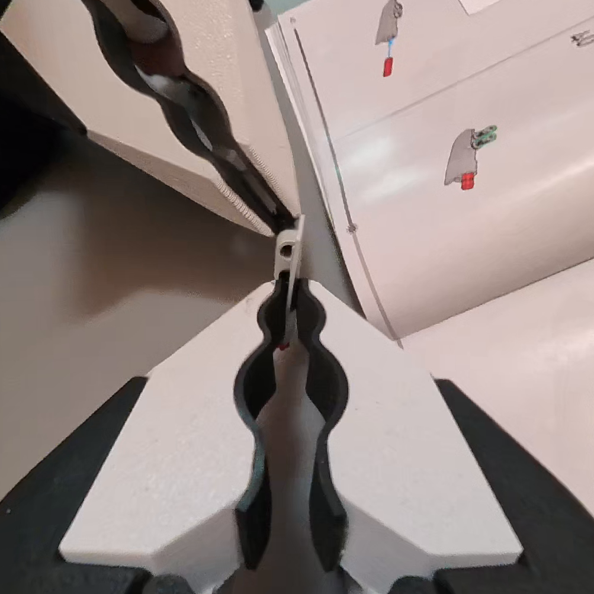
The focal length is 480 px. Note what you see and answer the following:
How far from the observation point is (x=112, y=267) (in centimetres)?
23.1

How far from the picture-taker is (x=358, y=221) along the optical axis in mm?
162

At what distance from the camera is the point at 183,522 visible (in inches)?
2.56

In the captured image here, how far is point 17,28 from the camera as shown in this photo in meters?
0.15

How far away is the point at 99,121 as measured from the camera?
14.4 cm

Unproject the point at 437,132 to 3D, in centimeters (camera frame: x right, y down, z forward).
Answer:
(4.9, -5.6, 17.2)

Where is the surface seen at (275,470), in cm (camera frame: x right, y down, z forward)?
(-0.7, 5.8, 15.3)

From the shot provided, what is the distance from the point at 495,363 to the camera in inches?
5.44

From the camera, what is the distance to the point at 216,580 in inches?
2.79

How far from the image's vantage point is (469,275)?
14.5cm

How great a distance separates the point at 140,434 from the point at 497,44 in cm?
19.1

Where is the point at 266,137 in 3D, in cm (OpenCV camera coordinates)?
(-0.9, -4.4, 13.9)

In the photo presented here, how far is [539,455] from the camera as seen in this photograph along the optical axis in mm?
124
